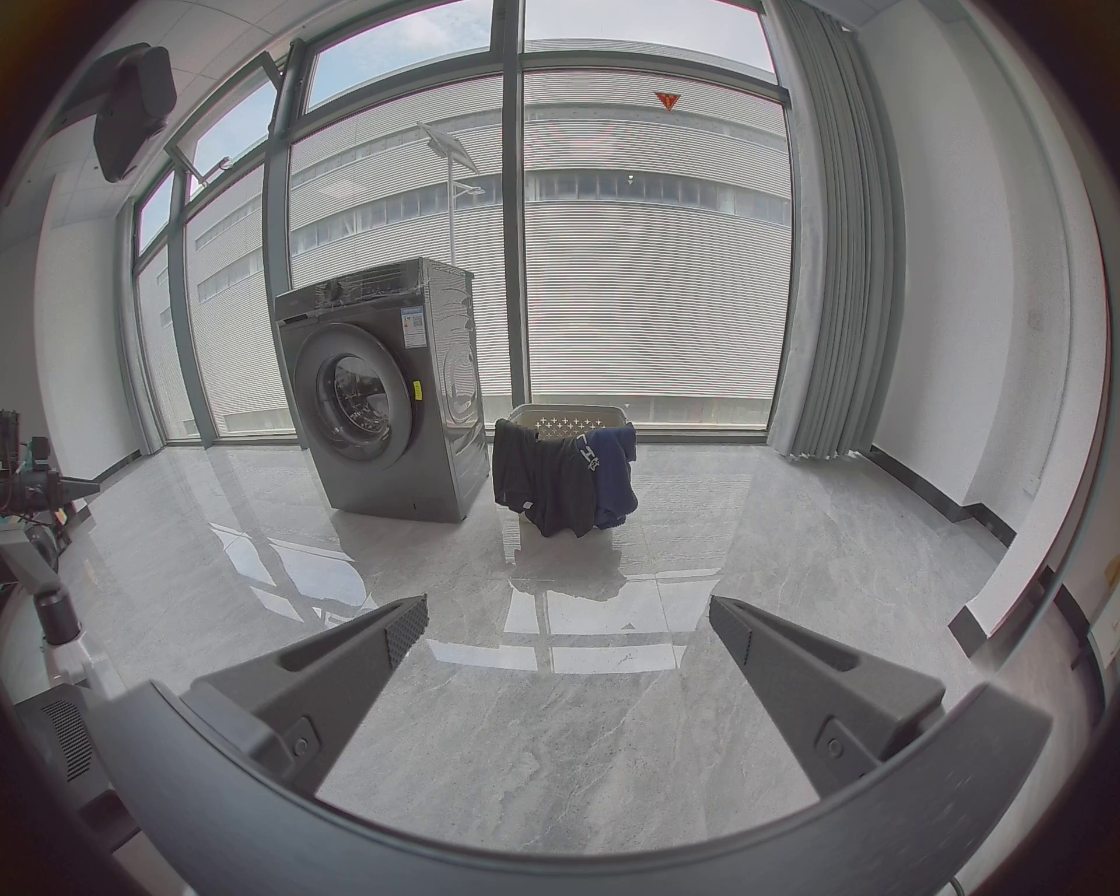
I need the actual distance from the basket at (557, 421) to the grey washing machine at (379, 350), not the on-screen one. Answer in a sentence.
It's about 63 cm.
Estimate how far the navy garment at (608, 449) lies from the black garment at (542, 477) in the physical scene. Tell me briefly.
21 cm
I'm about to grab the black garment at (542, 477). How wide is it? Tell me briefly.
29 cm, roughly.
In this picture, how far from the camera is the grey washing machine? Tell me briefly.
About 72 cm from the camera.
Which is the closer of the two, the navy garment at (608, 449) or the basket? Answer in a sentence.
It's the navy garment.
